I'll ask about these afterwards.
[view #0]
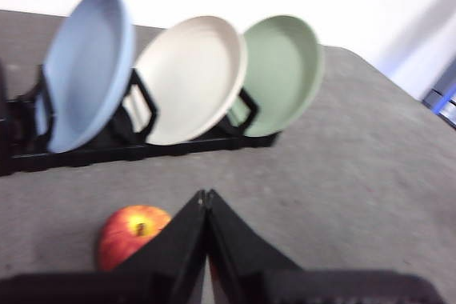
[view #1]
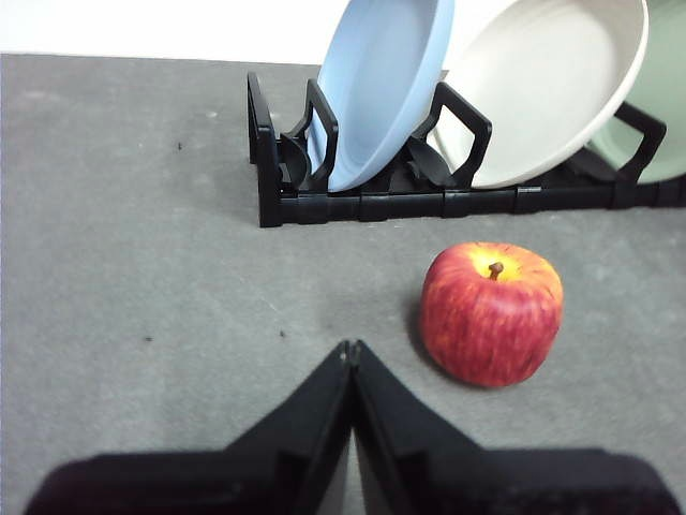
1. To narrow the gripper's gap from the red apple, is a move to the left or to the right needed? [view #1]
Right.
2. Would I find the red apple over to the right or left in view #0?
Left.
